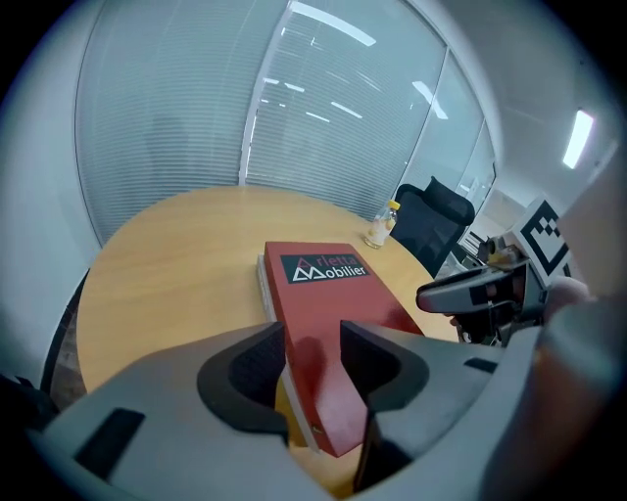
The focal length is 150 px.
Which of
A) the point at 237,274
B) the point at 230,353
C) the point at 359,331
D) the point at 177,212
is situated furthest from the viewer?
the point at 177,212

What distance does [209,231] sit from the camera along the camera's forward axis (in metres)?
0.325

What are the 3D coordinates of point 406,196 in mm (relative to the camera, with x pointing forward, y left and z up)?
(695, -511, 294)

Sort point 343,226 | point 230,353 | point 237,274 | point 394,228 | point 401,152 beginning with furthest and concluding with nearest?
point 401,152 > point 394,228 > point 343,226 > point 237,274 > point 230,353

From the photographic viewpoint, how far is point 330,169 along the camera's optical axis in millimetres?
812

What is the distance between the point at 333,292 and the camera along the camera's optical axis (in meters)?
0.177

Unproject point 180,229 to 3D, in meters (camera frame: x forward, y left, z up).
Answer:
(0.299, 0.326, 0.053)

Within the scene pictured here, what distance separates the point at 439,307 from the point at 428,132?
140.4 cm

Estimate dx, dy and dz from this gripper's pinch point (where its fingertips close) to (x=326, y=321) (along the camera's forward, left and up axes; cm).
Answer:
(3.4, -0.8, -2.0)

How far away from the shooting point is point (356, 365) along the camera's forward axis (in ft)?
0.237

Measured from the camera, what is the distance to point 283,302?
0.148 m

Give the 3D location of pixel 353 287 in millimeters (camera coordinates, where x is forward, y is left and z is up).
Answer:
(193, -56, -50)

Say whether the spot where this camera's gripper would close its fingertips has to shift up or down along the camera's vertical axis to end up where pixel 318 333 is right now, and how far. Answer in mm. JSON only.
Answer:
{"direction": "down", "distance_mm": 30}

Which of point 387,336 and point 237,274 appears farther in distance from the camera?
point 237,274

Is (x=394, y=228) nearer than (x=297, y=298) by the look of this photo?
No

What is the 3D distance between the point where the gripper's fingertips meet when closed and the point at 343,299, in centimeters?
6.9

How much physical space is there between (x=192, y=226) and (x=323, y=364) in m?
0.414

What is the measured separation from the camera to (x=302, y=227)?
471 millimetres

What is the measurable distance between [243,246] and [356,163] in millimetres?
857

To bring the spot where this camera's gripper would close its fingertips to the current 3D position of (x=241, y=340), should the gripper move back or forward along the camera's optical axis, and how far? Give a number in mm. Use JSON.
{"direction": "back", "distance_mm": 48}

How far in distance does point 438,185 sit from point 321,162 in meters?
0.635

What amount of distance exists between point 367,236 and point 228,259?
436 millimetres

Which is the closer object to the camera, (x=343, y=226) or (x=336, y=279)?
(x=336, y=279)

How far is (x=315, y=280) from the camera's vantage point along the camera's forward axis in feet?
0.609

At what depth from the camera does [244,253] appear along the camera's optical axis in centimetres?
29.8

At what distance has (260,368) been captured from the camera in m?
0.062

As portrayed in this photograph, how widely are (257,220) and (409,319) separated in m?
0.436
